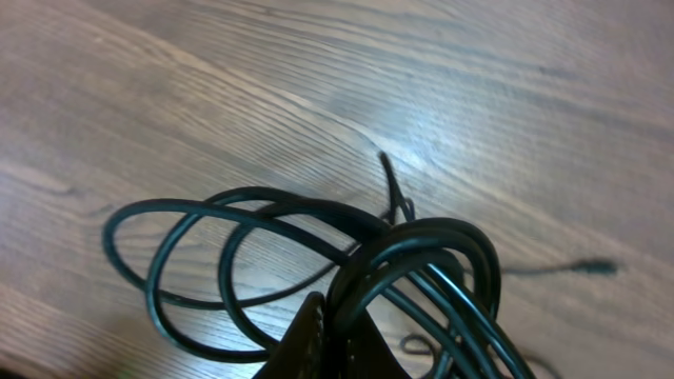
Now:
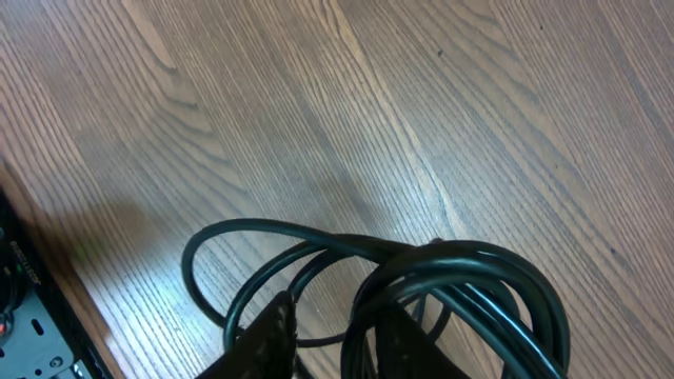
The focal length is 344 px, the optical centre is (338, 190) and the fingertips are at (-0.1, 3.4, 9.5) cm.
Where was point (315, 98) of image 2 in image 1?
[196, 129]
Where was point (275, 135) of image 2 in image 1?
[188, 182]
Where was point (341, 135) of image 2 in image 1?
[239, 142]
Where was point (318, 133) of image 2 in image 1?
[220, 155]
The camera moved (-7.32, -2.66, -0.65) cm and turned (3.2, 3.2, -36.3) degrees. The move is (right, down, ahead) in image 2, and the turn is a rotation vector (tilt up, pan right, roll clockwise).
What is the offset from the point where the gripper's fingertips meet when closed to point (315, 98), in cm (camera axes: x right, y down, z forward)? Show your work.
Match in image 1: (196, 129)
Lens distortion: small
With the camera's turn undone = (196, 129) rotated by (-3.2, -3.2, 36.3) degrees = (235, 68)
Parallax in x = 235 - 315 = -80 px
Pixels from centre = 235 - 338 = -103 px
Depth = (focal length * move right - pixels from centre * move ahead) / parallax = (344 * (-7.32) - (-103) * (-0.65)) / (-80) = (-2518.08 - 66.95) / (-80) = -2585.03 / (-80) = 32.3 cm
Right of the camera = (x - centre x) * depth / focal length = (315 - 338) * 32.3 / 344 = -2.2 cm
Down from the camera = (y - centre y) * depth / focal length = (98 - 190) * 32.3 / 344 = -8.6 cm
From the fingertips = (right, down, depth) - fingertips = (-2.2, -8.6, 32.3) - (-0.1, 3.4, 9.5) = (-2.1, -12.0, 22.8) cm
Would the fingertips close on that exact spot? no
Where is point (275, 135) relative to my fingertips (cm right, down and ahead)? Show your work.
Match in image 1: (188, 182)
Lens distortion: small
With the camera's turn undone = (188, 182) rotated by (-3.2, -3.2, 36.3) degrees = (196, 105)
Parallax in x = 196 - 275 = -79 px
Pixels from centre = 196 - 338 = -142 px
Depth = (focal length * move right - pixels from centre * move ahead) / parallax = (344 * (-7.32) - (-142) * (-0.65)) / (-79) = (-2518.08 - 92.3) / (-79) = -2610.38 / (-79) = 33.0 cm
Right of the camera = (x - centre x) * depth / focal length = (275 - 338) * 33.0 / 344 = -6.0 cm
Down from the camera = (y - centre y) * depth / focal length = (135 - 190) * 33.0 / 344 = -5.3 cm
From the fingertips = (right, down, depth) - fingertips = (-6.0, -5.3, 33.0) - (-0.1, 3.4, 9.5) = (-5.9, -8.7, 23.5) cm
Would the fingertips close on that exact spot? no
